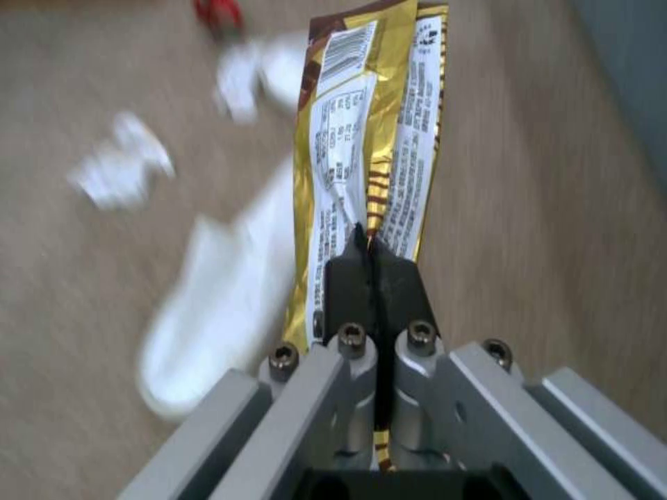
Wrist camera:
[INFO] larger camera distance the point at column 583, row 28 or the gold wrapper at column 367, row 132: point at column 583, row 28
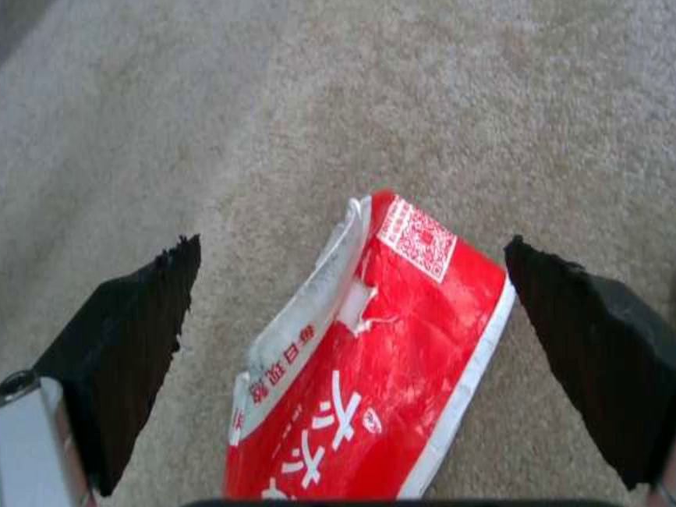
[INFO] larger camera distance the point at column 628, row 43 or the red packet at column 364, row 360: point at column 628, row 43
